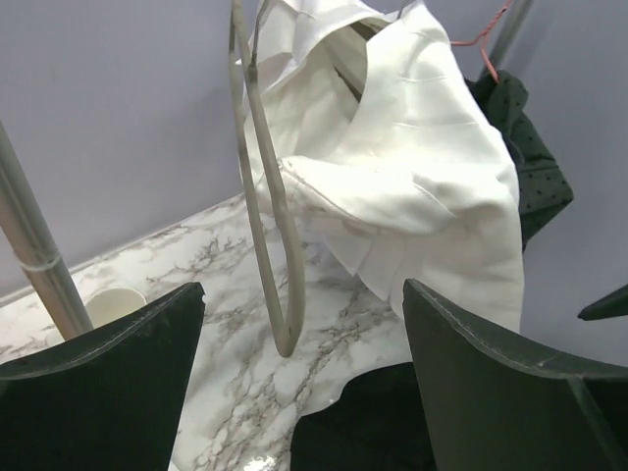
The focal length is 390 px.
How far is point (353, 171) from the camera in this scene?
11.42 inches

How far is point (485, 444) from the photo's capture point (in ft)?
0.244

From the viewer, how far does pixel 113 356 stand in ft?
0.278

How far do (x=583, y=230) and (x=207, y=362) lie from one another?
0.637 metres

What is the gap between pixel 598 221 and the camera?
59.5 cm

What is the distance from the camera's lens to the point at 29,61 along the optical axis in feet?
1.423

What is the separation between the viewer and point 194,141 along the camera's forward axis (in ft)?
2.241

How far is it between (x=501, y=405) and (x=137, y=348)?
8.3 centimetres

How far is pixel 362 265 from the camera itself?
19.65 inches

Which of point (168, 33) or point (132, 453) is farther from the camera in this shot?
point (168, 33)

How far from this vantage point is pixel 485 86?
0.436 metres

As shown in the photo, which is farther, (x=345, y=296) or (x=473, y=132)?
(x=345, y=296)

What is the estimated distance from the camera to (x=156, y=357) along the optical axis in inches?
4.18

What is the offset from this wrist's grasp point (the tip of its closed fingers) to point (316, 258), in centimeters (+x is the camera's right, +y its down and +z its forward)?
(0.6, 1.8, 62.2)

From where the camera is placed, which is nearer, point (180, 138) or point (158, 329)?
point (158, 329)

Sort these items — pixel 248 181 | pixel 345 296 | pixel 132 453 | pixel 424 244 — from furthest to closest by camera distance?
1. pixel 345 296
2. pixel 424 244
3. pixel 248 181
4. pixel 132 453

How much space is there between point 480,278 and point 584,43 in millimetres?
402

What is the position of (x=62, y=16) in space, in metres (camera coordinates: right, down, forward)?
(-0.285, -0.251, 0.427)

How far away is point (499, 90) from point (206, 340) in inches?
21.09

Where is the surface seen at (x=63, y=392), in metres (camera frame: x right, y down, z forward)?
(-0.046, 0.027, 0.068)

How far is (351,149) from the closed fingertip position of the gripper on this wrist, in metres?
0.189

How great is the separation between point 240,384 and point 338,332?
18.7 centimetres

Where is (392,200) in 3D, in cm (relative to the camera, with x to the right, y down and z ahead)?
(5.6, -2.9, 28.0)

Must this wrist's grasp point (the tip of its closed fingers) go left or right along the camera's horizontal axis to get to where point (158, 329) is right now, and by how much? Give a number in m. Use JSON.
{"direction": "left", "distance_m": 0.038}

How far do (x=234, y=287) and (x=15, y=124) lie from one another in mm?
390

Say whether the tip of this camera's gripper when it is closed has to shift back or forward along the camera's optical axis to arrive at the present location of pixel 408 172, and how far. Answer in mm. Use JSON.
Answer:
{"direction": "forward", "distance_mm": 131}

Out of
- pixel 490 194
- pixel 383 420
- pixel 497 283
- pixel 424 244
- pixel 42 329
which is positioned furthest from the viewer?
pixel 42 329
